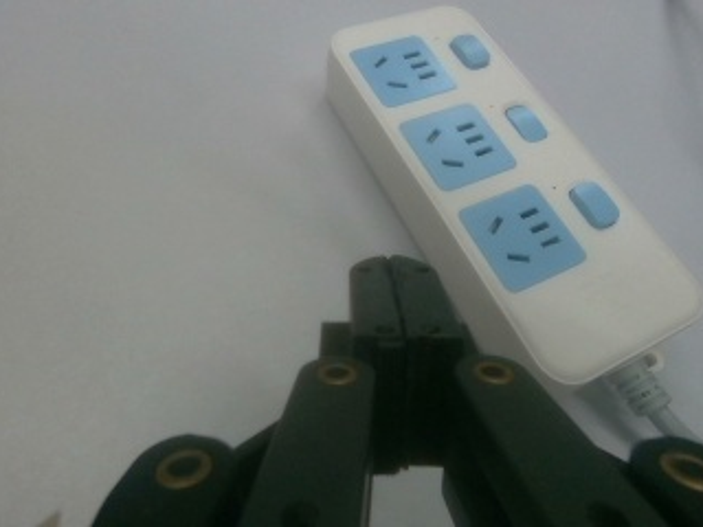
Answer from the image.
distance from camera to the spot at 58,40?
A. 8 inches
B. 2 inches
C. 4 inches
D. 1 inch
A.
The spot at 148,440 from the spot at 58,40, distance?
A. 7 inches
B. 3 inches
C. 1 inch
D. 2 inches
A.
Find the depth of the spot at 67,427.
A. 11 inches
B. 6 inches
B.
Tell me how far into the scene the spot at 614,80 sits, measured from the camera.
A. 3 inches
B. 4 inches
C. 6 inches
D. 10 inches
D.
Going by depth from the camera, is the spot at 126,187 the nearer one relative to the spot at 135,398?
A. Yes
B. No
B.
